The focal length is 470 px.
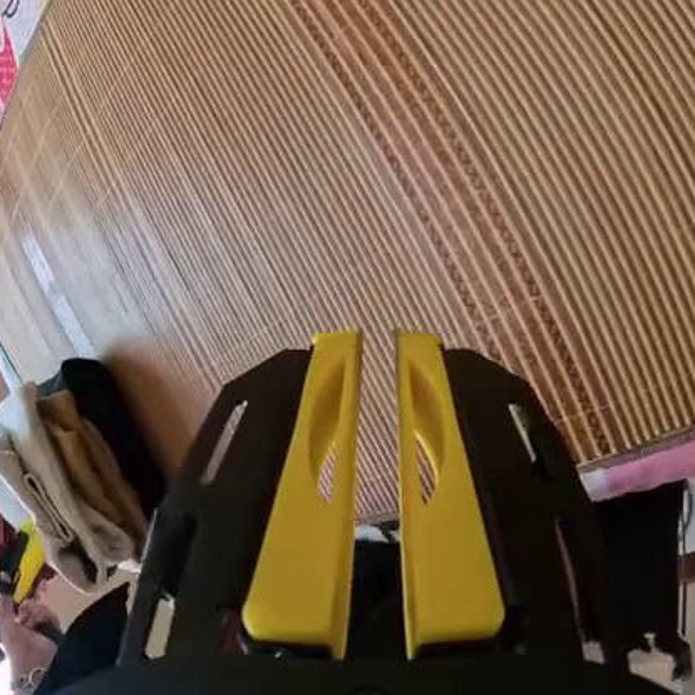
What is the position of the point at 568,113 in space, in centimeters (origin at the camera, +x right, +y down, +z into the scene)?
(14.3, -15.3, 26.4)

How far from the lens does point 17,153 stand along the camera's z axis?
0.683m

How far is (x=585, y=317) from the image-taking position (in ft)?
0.991

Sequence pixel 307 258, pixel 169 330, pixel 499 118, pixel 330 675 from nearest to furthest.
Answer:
1. pixel 330 675
2. pixel 499 118
3. pixel 307 258
4. pixel 169 330

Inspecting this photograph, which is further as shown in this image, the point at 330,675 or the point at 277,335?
the point at 277,335

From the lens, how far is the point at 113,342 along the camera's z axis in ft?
2.188

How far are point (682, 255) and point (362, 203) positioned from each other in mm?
239

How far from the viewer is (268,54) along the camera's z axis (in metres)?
0.374

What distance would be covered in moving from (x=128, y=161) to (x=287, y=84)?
0.260m

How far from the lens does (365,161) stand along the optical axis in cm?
35.3

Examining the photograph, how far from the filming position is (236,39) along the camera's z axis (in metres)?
0.386

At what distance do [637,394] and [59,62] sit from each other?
815mm

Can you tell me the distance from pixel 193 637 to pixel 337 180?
362 mm

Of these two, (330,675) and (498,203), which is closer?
(330,675)

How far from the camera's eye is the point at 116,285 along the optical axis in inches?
24.10

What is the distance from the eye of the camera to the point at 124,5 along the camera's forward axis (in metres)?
0.447

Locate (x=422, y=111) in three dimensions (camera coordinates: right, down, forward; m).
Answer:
(0.054, -0.173, 0.317)

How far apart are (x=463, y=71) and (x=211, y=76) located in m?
0.260

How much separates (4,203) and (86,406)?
1.557 ft

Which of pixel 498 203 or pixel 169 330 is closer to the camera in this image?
pixel 498 203

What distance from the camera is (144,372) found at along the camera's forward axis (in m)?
0.640

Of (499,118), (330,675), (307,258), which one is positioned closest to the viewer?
(330,675)

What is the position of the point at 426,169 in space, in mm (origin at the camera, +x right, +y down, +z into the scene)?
(57, -130, 328)
